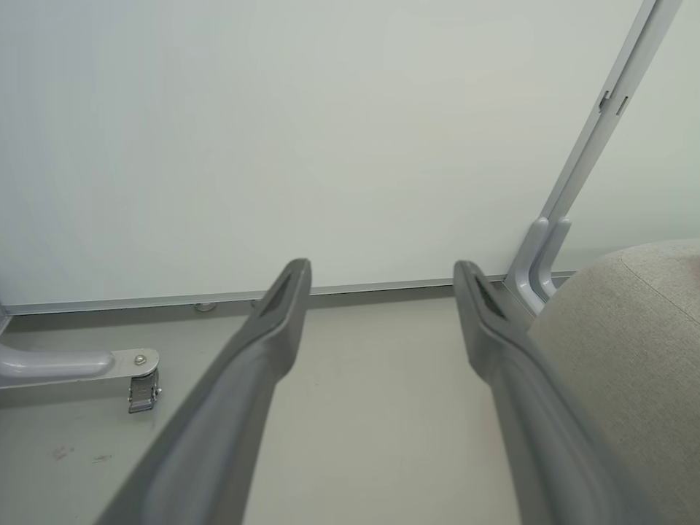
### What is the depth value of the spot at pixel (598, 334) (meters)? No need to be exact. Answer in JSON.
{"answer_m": 0.44}

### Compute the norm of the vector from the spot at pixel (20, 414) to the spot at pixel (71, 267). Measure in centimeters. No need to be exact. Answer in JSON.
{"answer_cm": 21}

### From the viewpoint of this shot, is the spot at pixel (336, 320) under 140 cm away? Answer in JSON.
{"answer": true}

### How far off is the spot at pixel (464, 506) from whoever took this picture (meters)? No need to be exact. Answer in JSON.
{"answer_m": 0.48}

